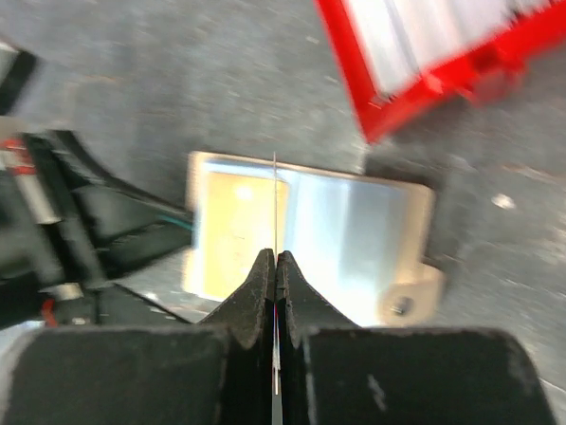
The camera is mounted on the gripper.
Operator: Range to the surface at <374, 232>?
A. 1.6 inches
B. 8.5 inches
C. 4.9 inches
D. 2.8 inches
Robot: B
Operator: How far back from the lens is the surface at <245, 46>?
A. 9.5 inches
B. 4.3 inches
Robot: A
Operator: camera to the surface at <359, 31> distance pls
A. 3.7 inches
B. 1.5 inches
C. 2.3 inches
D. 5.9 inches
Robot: D
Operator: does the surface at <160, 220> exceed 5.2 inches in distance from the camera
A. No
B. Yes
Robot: B
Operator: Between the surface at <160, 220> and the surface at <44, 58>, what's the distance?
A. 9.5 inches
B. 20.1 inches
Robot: A
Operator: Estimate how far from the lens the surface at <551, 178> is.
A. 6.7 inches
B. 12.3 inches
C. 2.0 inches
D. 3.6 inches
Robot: A
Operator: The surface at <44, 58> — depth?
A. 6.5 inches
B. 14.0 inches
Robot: B
